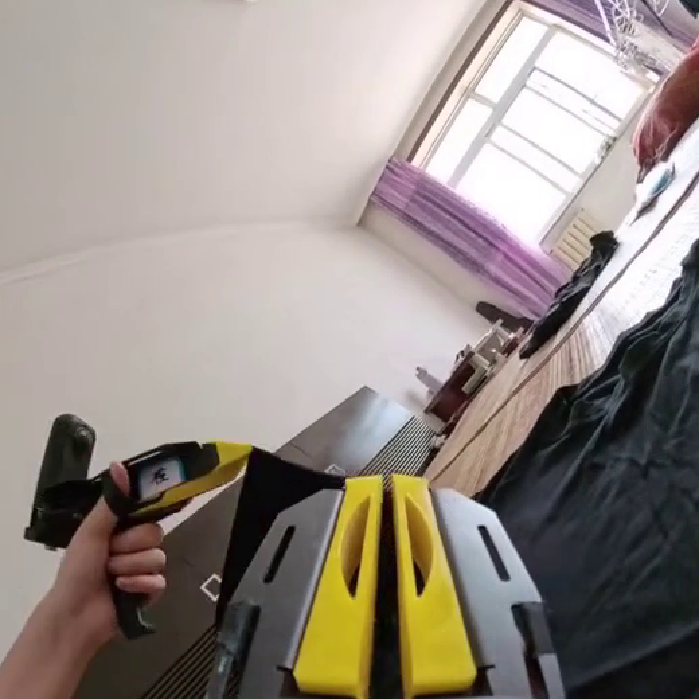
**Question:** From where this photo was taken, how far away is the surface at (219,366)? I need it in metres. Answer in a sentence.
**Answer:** Its depth is about 2.18 m.

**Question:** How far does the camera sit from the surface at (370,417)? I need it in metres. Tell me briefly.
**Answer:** Estimated at 2.31 m.

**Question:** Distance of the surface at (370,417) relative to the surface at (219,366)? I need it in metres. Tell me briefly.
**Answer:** Roughly 0.96 m.

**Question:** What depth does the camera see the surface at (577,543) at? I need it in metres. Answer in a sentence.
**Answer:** It's 0.18 m away.

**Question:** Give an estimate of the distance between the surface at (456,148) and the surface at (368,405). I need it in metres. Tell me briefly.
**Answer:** About 3.72 m apart.

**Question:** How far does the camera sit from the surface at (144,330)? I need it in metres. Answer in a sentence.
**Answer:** It's about 2.13 m away.

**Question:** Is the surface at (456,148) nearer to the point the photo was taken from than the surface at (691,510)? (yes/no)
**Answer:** No.

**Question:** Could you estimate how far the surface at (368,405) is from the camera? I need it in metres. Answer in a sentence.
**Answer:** It's roughly 2.42 m from the lens.

